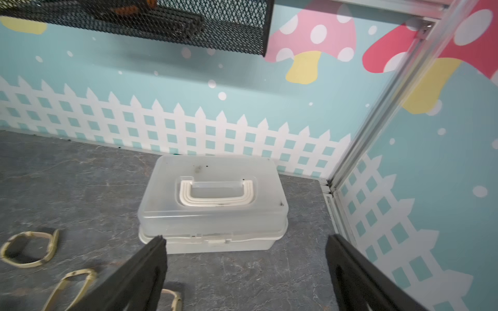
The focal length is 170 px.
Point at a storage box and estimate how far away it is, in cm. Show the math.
Position in the image: (213, 204)
Opposite edges: (140, 204), (287, 204)
Size in the image = 287 - 140 = 147 px
Physical size ≈ 25.4 cm
Distance = focal length · physical size / size in the image = 170 · 25.4 / 147 = 29.4 cm
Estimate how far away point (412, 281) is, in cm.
33.1
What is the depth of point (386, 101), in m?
0.423
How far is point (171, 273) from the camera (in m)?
0.330
